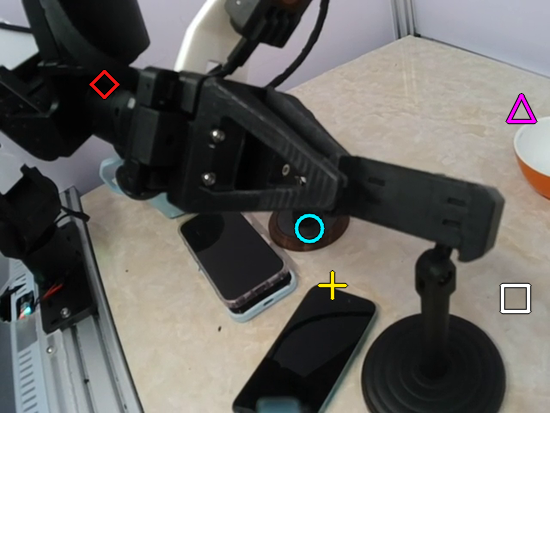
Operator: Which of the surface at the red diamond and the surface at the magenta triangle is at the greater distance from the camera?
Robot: surface at the magenta triangle
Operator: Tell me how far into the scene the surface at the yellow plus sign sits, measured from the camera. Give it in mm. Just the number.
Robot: 423
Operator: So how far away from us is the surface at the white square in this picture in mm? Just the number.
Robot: 354
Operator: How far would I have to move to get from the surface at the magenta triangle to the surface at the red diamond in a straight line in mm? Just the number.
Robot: 547
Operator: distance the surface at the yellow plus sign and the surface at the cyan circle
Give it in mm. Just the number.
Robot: 76
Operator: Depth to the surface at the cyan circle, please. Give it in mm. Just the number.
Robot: 474
